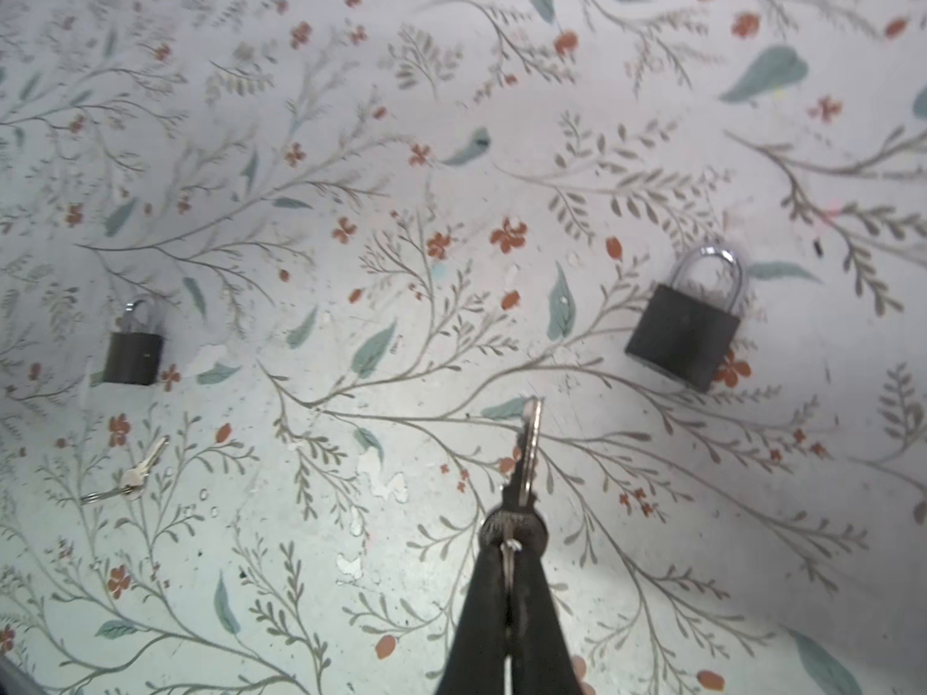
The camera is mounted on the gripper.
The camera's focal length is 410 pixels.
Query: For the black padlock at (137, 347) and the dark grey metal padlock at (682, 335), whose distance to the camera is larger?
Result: black padlock
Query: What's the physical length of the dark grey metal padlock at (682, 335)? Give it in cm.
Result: 5.3
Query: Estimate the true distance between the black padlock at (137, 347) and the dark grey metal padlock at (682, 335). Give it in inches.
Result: 11.4
